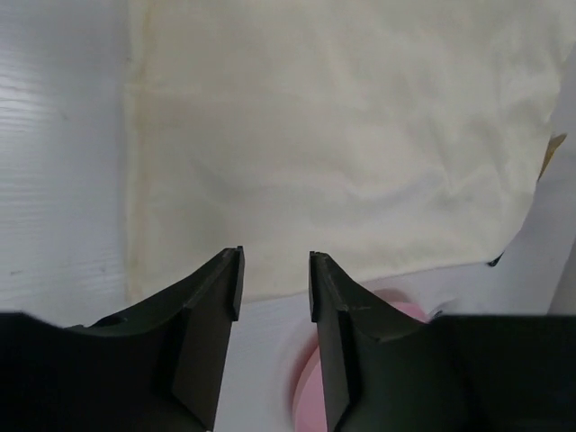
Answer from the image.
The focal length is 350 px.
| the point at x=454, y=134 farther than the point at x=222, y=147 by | 12 cm |
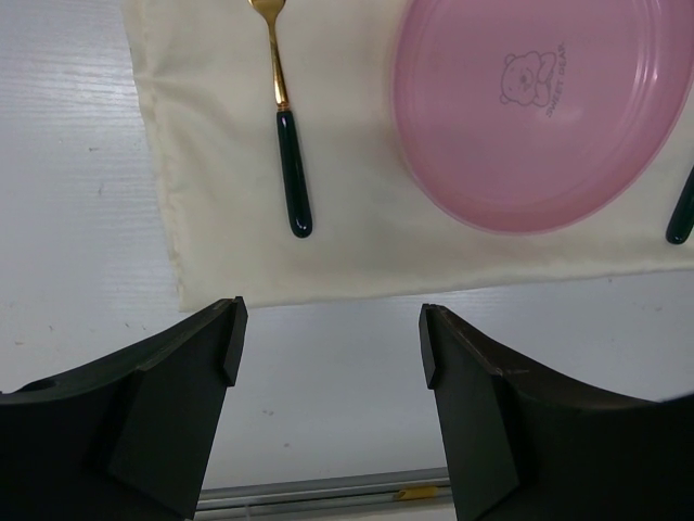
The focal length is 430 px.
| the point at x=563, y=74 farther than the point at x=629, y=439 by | 23 cm |
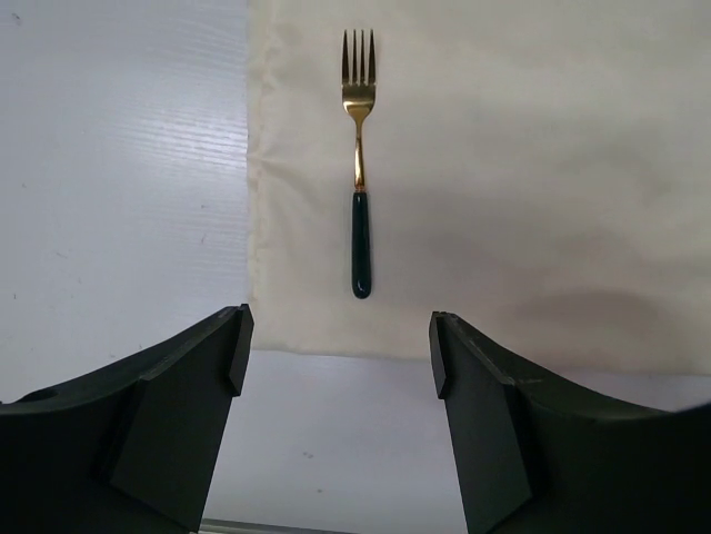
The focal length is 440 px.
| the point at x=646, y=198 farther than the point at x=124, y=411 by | 25 cm |
